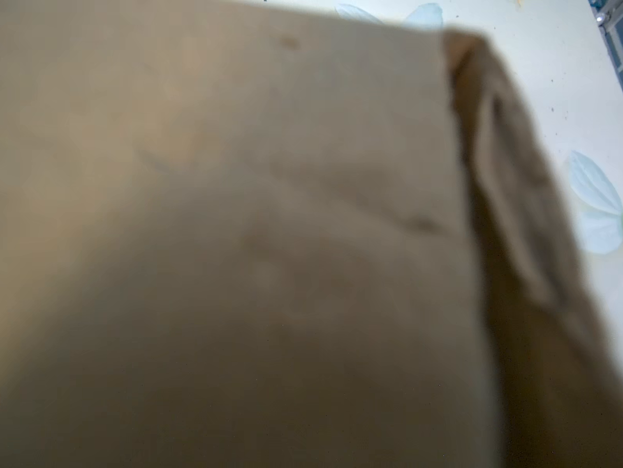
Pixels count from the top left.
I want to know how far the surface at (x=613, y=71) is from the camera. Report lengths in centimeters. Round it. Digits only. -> 24
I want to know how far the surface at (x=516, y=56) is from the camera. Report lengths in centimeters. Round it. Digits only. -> 25
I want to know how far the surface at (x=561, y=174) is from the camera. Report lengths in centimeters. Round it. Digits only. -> 21
